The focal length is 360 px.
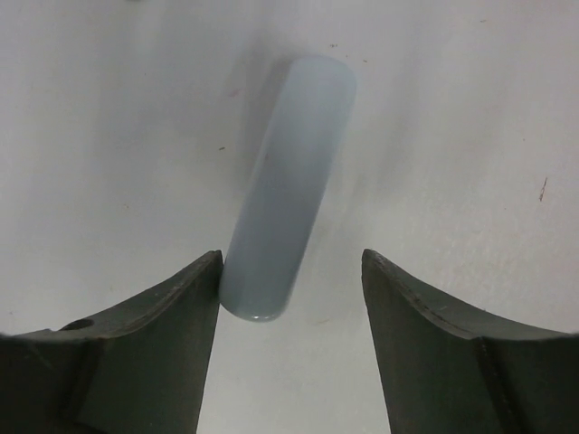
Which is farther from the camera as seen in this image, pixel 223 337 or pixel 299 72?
pixel 223 337

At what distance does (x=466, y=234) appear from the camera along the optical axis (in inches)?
6.53

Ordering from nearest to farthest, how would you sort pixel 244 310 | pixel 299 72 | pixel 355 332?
pixel 244 310, pixel 299 72, pixel 355 332

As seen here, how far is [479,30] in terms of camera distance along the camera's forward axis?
0.15 meters

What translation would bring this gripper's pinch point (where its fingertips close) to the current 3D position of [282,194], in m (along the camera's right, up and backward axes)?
(-0.003, 0.027, 0.009)

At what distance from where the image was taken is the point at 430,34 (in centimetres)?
15.5

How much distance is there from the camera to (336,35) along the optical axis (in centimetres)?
16.0

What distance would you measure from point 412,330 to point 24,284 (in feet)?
0.70

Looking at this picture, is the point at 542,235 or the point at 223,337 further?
the point at 223,337

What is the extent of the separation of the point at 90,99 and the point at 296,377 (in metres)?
0.18

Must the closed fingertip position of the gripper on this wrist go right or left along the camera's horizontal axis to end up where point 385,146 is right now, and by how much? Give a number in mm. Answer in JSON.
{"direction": "right", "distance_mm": 44}

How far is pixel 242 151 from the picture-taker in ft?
0.56

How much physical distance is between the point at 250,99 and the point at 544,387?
0.15 metres

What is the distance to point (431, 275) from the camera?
17.0cm

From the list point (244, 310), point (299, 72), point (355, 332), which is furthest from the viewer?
point (355, 332)

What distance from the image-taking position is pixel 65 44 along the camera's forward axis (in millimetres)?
175

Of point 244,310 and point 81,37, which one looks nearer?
point 244,310

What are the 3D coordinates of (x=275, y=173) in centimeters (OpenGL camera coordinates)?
(-0.7, 1.9, -14.2)

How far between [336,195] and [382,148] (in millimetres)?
30

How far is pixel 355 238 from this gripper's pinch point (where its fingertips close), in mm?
39

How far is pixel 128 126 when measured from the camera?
0.582 feet

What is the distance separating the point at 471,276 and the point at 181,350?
0.14 m

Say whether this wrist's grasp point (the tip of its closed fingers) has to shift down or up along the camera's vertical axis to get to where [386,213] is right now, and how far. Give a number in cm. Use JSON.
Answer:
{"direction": "up", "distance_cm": 1.9}

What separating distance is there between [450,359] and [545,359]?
23 mm

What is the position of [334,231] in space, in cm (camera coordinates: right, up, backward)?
(2.0, -0.6, -17.3)

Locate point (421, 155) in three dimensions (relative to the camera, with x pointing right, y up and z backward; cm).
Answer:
(5.9, 2.9, -16.3)

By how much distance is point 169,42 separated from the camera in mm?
169
